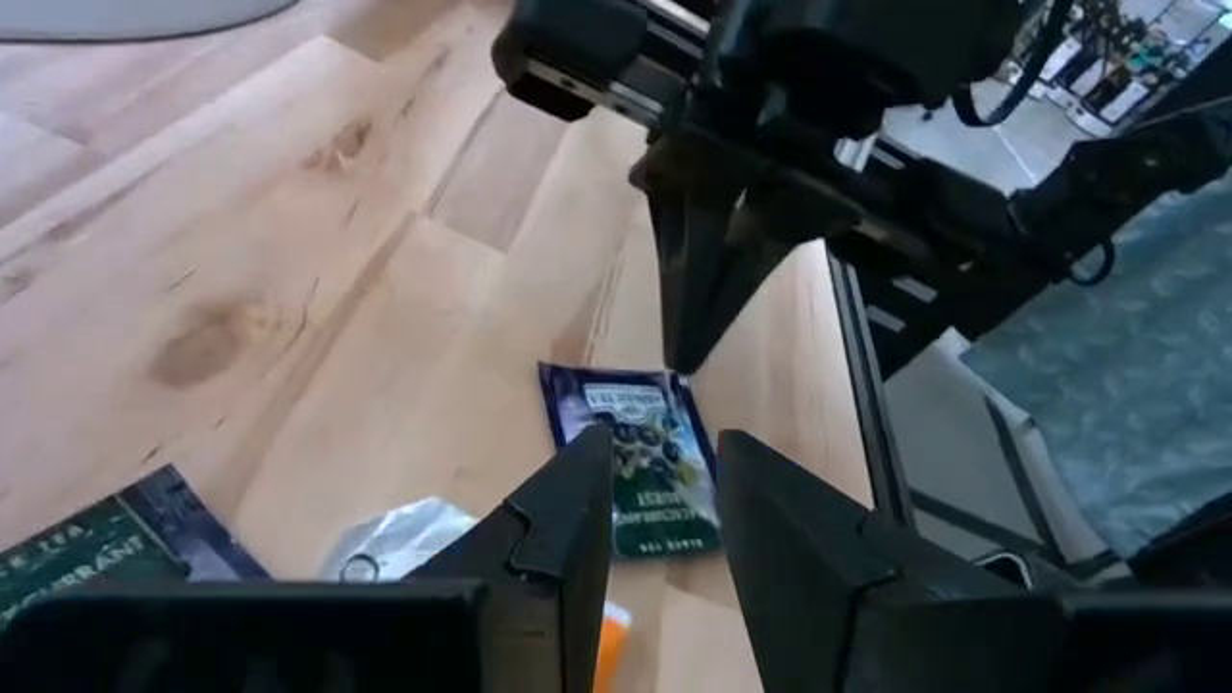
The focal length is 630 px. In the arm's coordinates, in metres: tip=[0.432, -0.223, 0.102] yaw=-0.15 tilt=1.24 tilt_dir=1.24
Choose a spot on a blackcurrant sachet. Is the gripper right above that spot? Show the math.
Blackcurrant sachet: at (647, 480)
Going straight down, the gripper lands at: (499, 654)
Offset right in the image ≈ 0.040 m
Offset up in the image ≈ 0.063 m
Image right, in the arm's axes = (cos(yaw), sin(yaw)) = (cos(-0.15), sin(-0.15)) = (0.989, -0.149)
Image up, in the arm's axes = (-sin(yaw), cos(yaw)) = (0.149, 0.989)
Move = offset right × image right + offset up × image up = 0.040 × (0.989, -0.149) + 0.063 × (0.149, 0.989) = (0.049, 0.056) m
Target = tip + move = (0.432, -0.223) + (0.049, 0.056) = (0.481, -0.167) m
Distance to move = √(0.049² + 0.056²) = 0.074 m
Lined up (within 0.02 m)? 0.074 ≥ 0.02, so no
